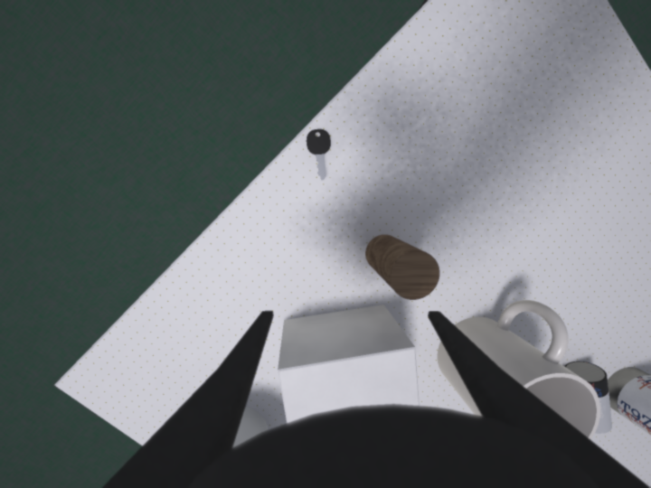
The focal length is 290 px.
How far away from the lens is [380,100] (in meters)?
0.248

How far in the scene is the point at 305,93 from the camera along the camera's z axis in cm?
102.4

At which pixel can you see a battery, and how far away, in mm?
(600, 388), 281 mm

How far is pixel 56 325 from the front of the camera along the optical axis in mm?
1093

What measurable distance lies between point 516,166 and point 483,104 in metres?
0.066

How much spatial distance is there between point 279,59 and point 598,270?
3.484 ft

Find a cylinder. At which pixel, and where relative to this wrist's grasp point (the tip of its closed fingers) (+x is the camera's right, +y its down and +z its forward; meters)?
(403, 267), offset (0.041, -0.018, 0.058)

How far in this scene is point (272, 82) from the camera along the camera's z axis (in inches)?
39.73

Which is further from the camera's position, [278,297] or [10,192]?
[10,192]

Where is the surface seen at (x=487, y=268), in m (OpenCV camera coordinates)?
(0.160, 0.024, 0.284)

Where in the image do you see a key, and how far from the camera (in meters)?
[319,148], 0.248 meters

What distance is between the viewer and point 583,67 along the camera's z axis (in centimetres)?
25.8

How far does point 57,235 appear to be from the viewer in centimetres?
103.7

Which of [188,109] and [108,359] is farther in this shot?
[188,109]

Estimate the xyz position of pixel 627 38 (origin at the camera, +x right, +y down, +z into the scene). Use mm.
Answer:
(268, -183, 257)

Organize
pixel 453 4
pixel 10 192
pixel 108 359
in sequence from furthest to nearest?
pixel 10 192
pixel 108 359
pixel 453 4

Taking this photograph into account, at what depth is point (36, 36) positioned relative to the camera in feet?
3.039

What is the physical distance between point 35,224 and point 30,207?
0.200 ft

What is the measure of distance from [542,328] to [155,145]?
117.2cm

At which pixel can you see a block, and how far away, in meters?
(345, 362), 0.200 meters

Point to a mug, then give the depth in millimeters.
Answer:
(529,364), 213 millimeters

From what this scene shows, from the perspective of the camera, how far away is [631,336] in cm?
31.3
